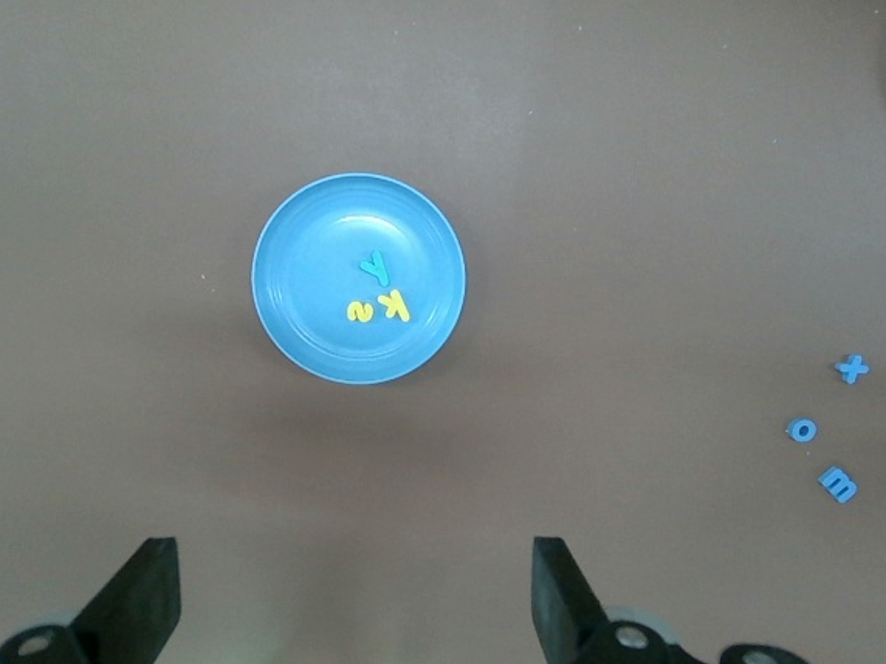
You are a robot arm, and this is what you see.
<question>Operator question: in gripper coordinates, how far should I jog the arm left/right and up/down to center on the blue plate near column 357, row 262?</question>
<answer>It's 2.7 cm left and 8.5 cm up in the gripper's frame.</answer>
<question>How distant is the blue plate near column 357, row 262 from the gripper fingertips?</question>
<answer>I estimate 42.8 cm.</answer>
